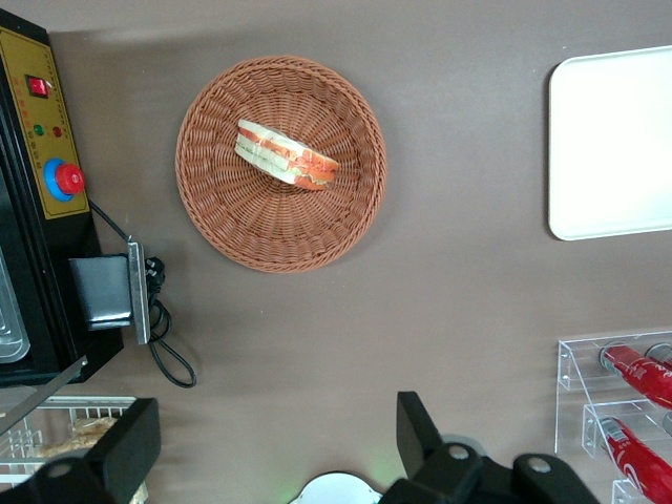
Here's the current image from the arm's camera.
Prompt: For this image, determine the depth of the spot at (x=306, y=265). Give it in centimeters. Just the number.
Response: 59.3

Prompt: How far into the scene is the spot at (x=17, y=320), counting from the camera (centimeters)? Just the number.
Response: 51.2

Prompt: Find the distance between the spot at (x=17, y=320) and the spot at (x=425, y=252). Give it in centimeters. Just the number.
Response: 56.6

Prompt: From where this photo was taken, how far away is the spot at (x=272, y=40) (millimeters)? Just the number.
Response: 573

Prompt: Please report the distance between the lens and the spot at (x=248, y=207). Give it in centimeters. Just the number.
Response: 61.4

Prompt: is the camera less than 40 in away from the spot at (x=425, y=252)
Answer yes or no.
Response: Yes

